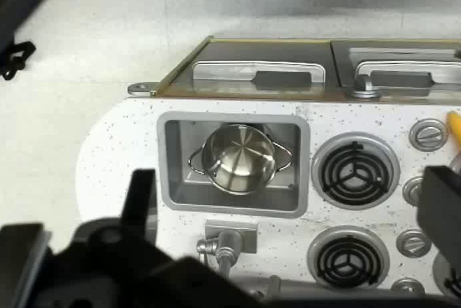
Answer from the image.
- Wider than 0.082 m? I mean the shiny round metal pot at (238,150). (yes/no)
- yes
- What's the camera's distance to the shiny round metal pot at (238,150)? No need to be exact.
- about 85 cm
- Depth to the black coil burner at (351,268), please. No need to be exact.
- about 84 cm
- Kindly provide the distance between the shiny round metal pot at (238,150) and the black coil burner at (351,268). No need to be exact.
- about 28 cm
